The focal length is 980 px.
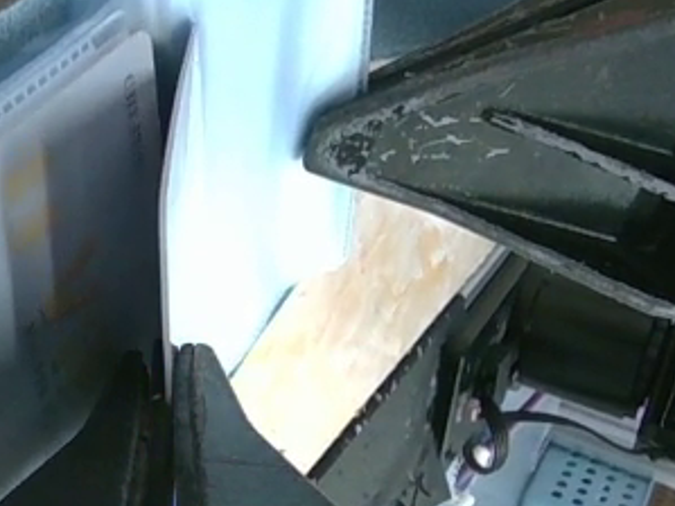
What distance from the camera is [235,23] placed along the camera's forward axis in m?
0.162

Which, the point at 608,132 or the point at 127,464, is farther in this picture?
the point at 608,132

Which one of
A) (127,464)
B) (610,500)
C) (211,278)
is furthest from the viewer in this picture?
(610,500)

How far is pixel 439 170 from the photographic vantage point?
201mm

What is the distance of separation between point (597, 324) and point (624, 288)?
261mm

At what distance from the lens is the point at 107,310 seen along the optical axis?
0.145 m

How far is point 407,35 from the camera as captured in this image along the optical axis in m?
0.214

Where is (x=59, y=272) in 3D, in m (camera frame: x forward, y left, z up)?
(0.131, 0.038, -0.003)

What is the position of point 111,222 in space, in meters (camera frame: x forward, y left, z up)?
(0.141, 0.033, 0.004)

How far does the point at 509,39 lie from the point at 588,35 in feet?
0.049

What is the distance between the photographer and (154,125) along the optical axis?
0.478 feet

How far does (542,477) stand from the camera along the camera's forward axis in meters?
0.829

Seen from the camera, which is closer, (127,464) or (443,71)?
(127,464)

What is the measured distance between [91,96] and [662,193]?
0.114 meters

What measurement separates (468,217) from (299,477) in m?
0.117

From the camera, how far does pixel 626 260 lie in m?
0.208

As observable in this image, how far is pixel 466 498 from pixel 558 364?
10.5cm

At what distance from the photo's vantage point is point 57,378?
0.136 m

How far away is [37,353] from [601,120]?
0.388ft

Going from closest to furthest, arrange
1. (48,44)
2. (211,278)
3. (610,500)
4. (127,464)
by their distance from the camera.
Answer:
(127,464)
(48,44)
(211,278)
(610,500)

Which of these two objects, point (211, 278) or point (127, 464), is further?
point (211, 278)

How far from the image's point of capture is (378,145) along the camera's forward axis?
197 mm

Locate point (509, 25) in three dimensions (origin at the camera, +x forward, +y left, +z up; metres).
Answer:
(0.192, -0.031, 0.043)
